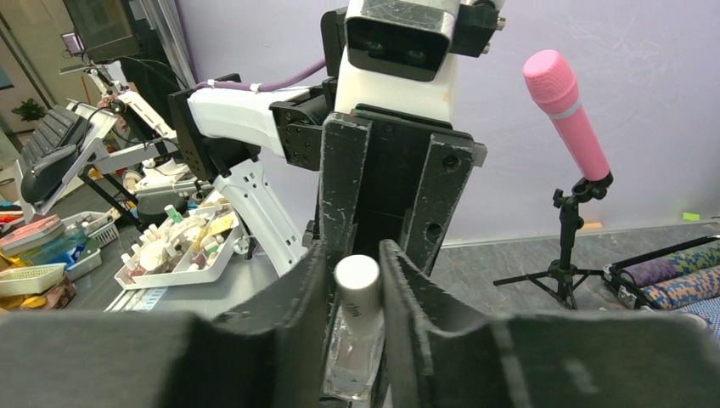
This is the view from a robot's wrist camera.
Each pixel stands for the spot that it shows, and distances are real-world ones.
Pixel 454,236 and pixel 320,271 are 30.3 inches apart.
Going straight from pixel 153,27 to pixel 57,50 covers 173.0 inches.
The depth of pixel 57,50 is 149.7 inches.
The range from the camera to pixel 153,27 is 25.7 inches.
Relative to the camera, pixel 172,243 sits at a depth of 34.4 inches.
